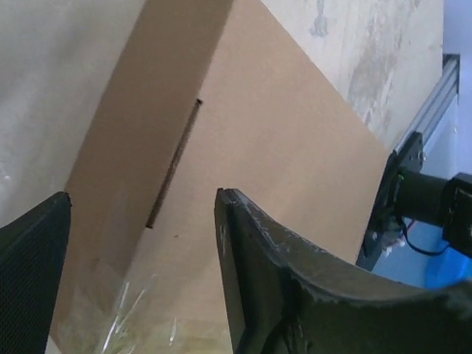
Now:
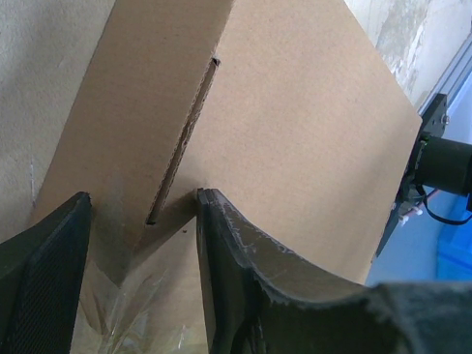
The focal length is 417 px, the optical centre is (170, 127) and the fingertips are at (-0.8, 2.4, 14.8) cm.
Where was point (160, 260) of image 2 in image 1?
[156, 259]
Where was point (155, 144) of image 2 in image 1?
[152, 165]
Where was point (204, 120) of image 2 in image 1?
[191, 147]
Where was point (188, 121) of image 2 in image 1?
[178, 147]
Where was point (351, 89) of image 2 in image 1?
[315, 123]
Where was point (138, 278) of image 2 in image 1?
[138, 272]
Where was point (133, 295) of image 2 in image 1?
[134, 286]
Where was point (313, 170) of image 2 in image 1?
[286, 194]
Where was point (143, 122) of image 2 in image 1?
[143, 149]
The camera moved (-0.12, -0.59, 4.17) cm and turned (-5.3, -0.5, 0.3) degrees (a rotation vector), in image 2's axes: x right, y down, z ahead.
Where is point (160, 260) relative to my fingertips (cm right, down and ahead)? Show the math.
Same point in image 1: (156, 259)
Lens distortion: small
With the camera's turn undone = (156, 259) rotated by (5.3, 0.5, -0.3) degrees = (161, 218)
Shift in y = 218 - 260 = -42 px
Pixels from centre = 218 - 127 = 91 px
Depth = (focal length · move down - pixels from centre · move ahead) / shift = (417 · (-0.59) - 91 · 4.17) / (-42) = (-246.03 - 379.47) / (-42) = -625.5 / (-42) = 14.9 cm
Right of the camera = (x - centre x) · depth / focal length = (160 - 170) · 14.9 / 417 = -0.4 cm
Down from the camera = (y - centre y) · depth / focal length = (260 - 127) · 14.9 / 417 = 4.8 cm
Offset = (right, down, depth) - fingertips = (-0.4, 4.8, 14.9) - (-0.8, 2.4, 14.8) = (0.4, 2.4, 0.1) cm
Between the fingers? maybe
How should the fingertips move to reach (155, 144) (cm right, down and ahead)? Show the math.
Same point in image 1: (152, 165)
Lens distortion: small
With the camera's turn undone = (152, 165) rotated by (5.3, 0.5, -0.3) degrees = (156, 126)
Shift in y = 126 - 144 = -18 px
Pixels from centre = 126 - 127 = -1 px
Depth = (focal length · move down - pixels from centre · move ahead) / shift = (417 · (-0.59) - (-1) · 4.17) / (-18) = (-246.03 - (-4.17)) / (-18) = -241.86 / (-18) = 13.4 cm
Right of the camera = (x - centre x) · depth / focal length = (155 - 170) · 13.4 / 417 = -0.5 cm
Down from the camera = (y - centre y) · depth / focal length = (144 - 127) · 13.4 / 417 = 0.5 cm
Offset = (right, down, depth) - fingertips = (-0.5, 0.5, 13.4) - (-0.8, 2.4, 14.8) = (0.3, -1.9, -1.4) cm
Between the fingers? no
